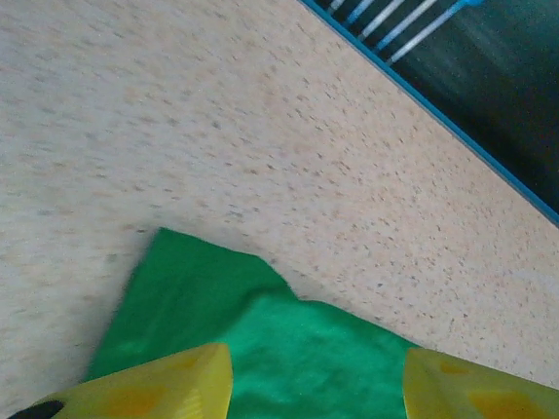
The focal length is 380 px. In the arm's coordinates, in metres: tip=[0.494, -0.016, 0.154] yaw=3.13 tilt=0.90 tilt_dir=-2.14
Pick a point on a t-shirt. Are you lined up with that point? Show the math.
T-shirt: at (292, 356)
Going straight down, the gripper lands at: (183, 344)
Gap right in the image: about 0.065 m
Gap up in the image: about -0.007 m
Image right, in the arm's axes = (cos(yaw), sin(yaw)) = (cos(3.13), sin(3.13)) = (-1.000, 0.012)
Image up, in the arm's axes = (-sin(yaw), cos(yaw)) = (-0.012, -1.000)
Move = gap right * image right + gap up * image up = 0.065 * (-1.000, 0.012) + (-0.007) * (-0.012, -1.000) = (-0.065, 0.008) m
Goal = tip + move = (0.494, -0.016) + (-0.065, 0.008) = (0.429, -0.008) m
Length of the move = sqrt((-0.065)^2 + 0.008^2) = 0.065 m
Lined up (within 0.02 m)? 0.065 >= 0.02, so no
